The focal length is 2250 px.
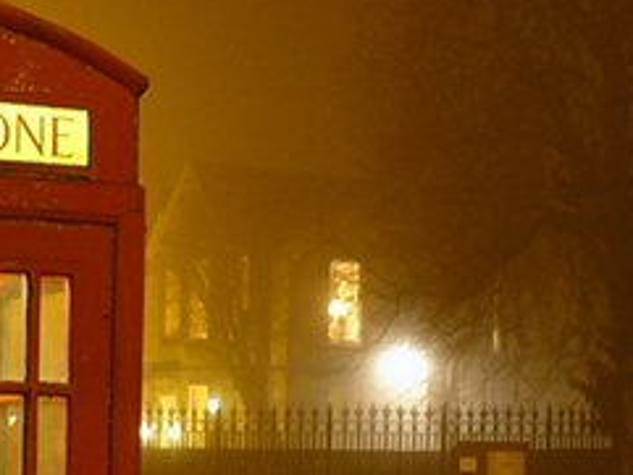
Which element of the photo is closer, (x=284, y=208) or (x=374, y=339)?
(x=374, y=339)

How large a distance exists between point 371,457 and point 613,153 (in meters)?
5.40

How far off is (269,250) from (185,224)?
2364 mm

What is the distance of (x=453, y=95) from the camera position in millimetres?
31120

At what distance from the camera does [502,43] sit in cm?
3104

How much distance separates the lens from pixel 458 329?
32237 mm

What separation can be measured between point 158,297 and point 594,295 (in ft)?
91.1

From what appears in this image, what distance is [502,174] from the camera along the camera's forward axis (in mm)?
30822

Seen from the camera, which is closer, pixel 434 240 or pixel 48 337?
pixel 48 337

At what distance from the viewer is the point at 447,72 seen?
3107cm

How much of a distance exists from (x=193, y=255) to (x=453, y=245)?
27637 millimetres

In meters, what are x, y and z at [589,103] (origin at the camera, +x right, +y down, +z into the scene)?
(3.81, -1.87, 31.38)

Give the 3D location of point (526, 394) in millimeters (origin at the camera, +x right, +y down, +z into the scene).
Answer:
(5448, 4087, 58292)

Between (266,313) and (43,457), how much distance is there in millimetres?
52315

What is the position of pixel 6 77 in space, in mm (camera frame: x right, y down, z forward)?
(-758, -392, 5486)

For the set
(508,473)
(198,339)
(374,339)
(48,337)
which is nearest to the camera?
(48,337)

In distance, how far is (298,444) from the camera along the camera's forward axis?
104 feet

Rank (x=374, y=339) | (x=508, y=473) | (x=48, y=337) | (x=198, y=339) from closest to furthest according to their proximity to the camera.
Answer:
(x=48, y=337), (x=508, y=473), (x=374, y=339), (x=198, y=339)

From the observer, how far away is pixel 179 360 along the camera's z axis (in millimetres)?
59562

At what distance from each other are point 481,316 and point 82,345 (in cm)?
2682

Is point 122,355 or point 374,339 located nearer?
point 122,355

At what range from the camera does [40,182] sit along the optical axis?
5435 millimetres

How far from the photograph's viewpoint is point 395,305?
32354 millimetres
